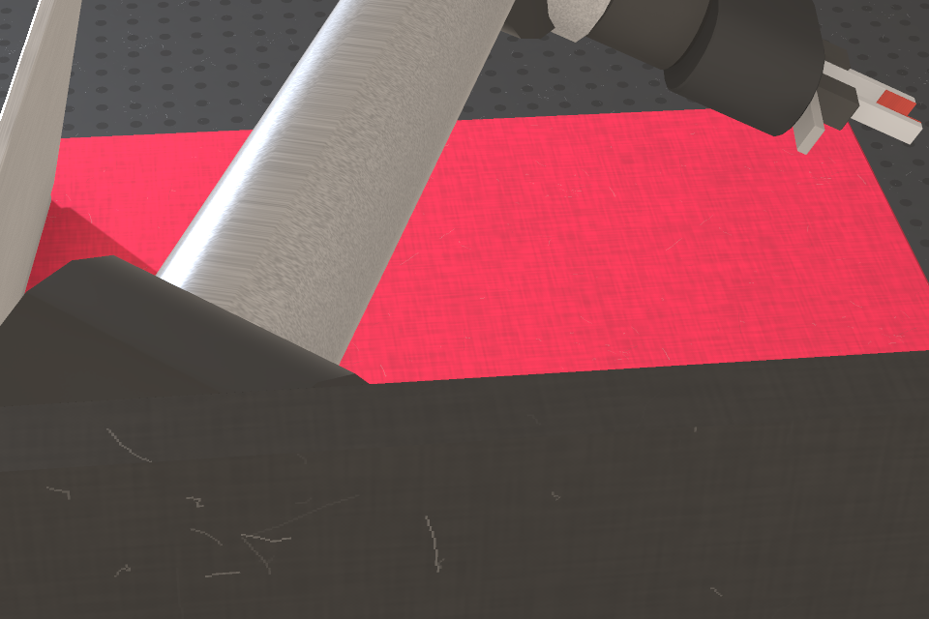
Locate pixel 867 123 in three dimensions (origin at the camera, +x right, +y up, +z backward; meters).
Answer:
(0.210, 0.097, -1.145)

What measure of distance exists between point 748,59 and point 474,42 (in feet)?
0.675

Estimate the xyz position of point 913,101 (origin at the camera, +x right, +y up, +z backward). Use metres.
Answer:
(0.238, 0.110, -1.165)

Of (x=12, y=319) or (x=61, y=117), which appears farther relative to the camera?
(x=61, y=117)

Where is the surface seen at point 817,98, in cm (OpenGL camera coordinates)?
(17.8, 10.7, -110.8)

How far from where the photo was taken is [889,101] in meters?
1.163

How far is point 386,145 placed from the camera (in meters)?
0.813

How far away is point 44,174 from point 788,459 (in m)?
0.822

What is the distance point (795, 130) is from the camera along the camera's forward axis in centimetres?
110.6

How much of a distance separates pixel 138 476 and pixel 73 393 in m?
0.209

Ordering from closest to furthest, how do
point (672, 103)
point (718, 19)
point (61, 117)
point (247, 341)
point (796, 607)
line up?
1. point (796, 607)
2. point (247, 341)
3. point (718, 19)
4. point (61, 117)
5. point (672, 103)

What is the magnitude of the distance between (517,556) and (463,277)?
80.8cm

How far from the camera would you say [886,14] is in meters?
2.784

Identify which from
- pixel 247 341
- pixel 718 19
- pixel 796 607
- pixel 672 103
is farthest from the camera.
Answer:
pixel 672 103

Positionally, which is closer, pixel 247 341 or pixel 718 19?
pixel 247 341

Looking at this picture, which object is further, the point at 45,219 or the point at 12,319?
the point at 45,219

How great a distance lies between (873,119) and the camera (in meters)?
1.143

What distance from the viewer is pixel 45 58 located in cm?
107.0

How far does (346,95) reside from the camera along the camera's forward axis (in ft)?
2.706

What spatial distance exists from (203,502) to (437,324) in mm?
792

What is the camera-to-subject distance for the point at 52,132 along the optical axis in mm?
1221

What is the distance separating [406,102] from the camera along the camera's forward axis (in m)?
0.845

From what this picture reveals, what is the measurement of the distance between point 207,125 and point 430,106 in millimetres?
1699
